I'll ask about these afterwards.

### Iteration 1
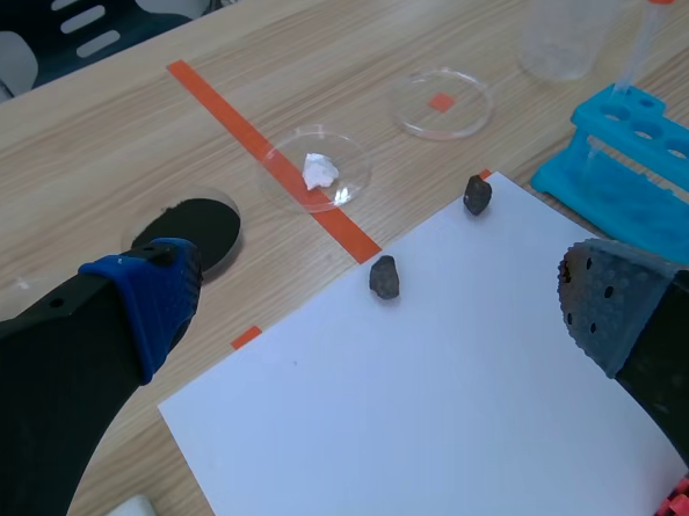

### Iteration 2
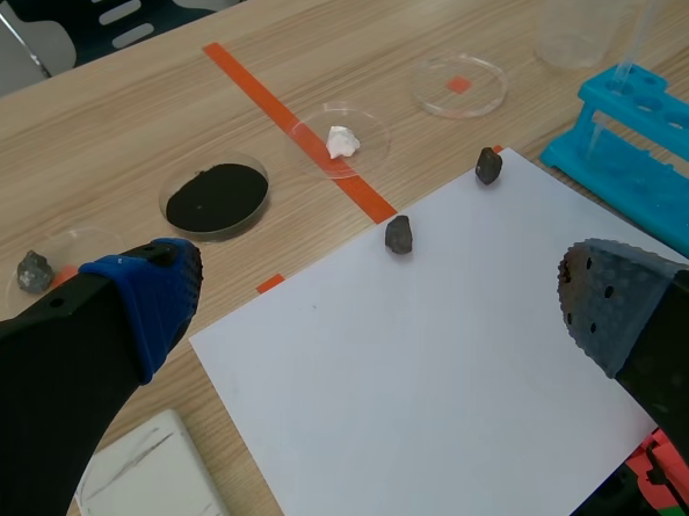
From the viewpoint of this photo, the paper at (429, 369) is 277 mm away.
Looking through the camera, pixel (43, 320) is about 67 mm away.
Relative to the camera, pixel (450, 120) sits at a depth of 410 mm.
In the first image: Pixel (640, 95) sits 296 mm from the camera.
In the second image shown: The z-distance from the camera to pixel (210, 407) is 271 mm.
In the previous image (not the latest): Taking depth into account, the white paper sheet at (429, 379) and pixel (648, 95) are 233 mm apart.
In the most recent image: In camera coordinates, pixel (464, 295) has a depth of 305 mm.
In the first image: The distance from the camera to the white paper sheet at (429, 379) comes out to 269 mm.
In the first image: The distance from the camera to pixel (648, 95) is 297 mm.
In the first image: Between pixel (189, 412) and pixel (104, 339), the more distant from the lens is pixel (189, 412).
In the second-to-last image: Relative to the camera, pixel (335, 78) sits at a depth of 443 mm.
